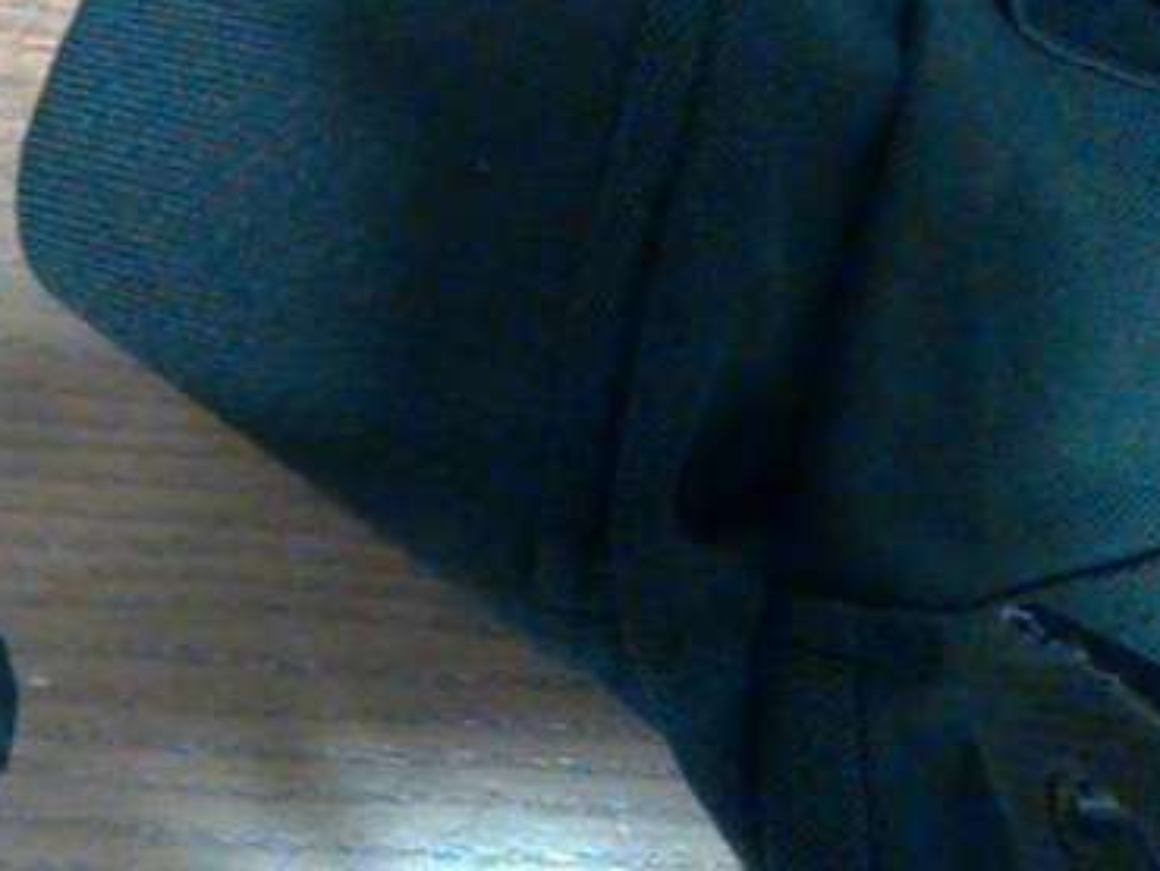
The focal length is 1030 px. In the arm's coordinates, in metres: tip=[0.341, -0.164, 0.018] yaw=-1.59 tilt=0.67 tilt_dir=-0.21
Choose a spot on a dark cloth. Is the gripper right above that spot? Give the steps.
Dark cloth: at (765, 149)
Where the gripper would land: (456, 635)
Error right in the picture ≈ 0.030 m
Error up in the picture ≈ 0.054 m
Picture right, in the arm's axes = (cos(yaw), sin(yaw)) = (cos(-1.59), sin(-1.59)) = (-0.019, -1.000)
Picture up, in the arm's axes = (-sin(yaw), cos(yaw)) = (1.000, -0.019)
Move = error right · picture right + error up · picture up = 0.030 · (-0.019, -1.000) + 0.054 · (1.000, -0.019) = (0.053, -0.031) m
Goal = tip + move = (0.341, -0.164) + (0.053, -0.031) = (0.394, -0.195) m
Distance to move = √(0.053² + (-0.031)²) = 0.061 m
Lined up (within 0.02 m)? 0.061 ≥ 0.02, so no
